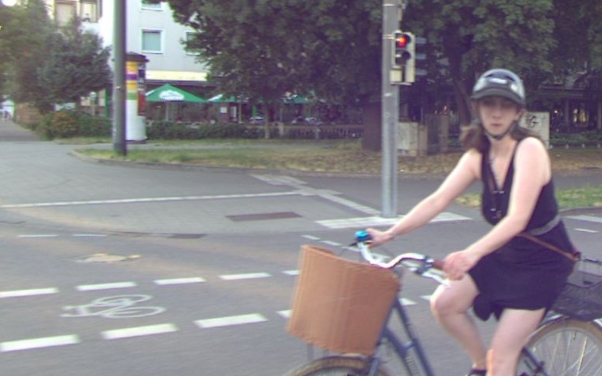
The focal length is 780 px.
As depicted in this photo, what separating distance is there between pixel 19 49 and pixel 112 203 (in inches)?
1702

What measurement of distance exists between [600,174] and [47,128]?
29.9m

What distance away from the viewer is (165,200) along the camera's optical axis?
15648 millimetres

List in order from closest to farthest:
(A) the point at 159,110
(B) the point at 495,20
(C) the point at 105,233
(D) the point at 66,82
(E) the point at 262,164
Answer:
(C) the point at 105,233 < (B) the point at 495,20 < (E) the point at 262,164 < (D) the point at 66,82 < (A) the point at 159,110

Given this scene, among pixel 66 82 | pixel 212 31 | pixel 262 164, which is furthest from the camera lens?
pixel 66 82

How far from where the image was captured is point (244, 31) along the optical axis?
18.1 meters

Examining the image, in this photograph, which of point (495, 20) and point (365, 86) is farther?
point (365, 86)

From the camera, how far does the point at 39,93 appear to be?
49.7m

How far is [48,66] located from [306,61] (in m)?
22.7

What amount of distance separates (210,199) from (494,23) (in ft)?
24.0

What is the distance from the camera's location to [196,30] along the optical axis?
26280mm

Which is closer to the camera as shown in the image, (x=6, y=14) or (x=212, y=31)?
(x=212, y=31)

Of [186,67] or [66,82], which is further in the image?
[186,67]

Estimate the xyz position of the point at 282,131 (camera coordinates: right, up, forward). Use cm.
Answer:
(-99, 320, 4598)

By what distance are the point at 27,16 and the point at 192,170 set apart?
36.5 meters

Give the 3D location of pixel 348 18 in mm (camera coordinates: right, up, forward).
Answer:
(1156, 3899, 18420)

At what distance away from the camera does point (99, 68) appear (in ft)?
139

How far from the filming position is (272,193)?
53.9 ft

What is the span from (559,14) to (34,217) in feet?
47.1

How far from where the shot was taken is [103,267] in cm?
886

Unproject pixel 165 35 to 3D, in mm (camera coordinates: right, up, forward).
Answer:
(-8822, 9800, 53029)

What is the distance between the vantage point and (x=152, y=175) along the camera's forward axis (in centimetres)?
2009

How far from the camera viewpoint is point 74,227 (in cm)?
1264
